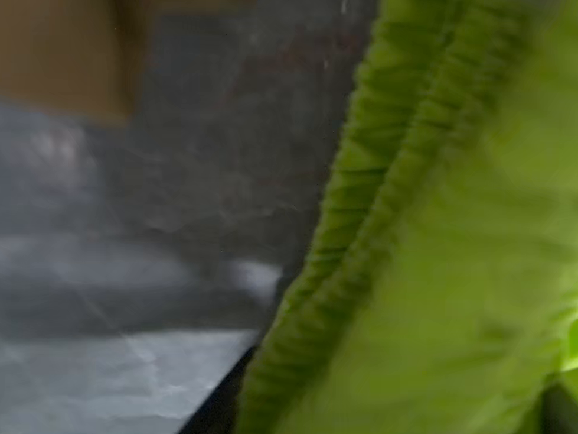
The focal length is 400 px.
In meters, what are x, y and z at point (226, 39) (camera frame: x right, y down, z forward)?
(-0.010, -0.028, 0.067)

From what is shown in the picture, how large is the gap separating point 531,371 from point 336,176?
47mm

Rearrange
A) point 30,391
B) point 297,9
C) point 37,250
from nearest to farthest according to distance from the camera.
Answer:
point 297,9, point 37,250, point 30,391

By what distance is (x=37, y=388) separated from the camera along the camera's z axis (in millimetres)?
108

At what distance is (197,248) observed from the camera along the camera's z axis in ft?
0.306

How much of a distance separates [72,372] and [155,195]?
4.7 centimetres

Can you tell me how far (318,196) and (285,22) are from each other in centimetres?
3.7

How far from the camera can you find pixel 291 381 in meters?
0.081

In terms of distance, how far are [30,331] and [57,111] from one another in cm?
4.7

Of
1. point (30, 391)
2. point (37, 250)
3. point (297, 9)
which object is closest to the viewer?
point (297, 9)

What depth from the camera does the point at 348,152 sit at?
0.076 meters

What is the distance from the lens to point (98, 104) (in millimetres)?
71

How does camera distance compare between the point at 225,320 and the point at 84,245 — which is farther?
the point at 225,320

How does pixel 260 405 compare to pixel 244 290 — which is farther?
pixel 244 290

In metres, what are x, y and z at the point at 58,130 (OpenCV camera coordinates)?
(-0.035, -0.014, 0.073)

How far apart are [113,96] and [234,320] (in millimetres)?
59

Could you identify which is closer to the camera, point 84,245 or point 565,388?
point 565,388

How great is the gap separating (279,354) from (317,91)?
0.047 meters

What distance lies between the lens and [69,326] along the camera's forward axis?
0.326 ft

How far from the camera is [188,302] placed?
10.2 centimetres

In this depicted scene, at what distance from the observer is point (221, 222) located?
90 mm

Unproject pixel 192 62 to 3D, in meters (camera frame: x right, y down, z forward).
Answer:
(-0.016, -0.024, 0.069)

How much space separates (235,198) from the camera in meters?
0.087
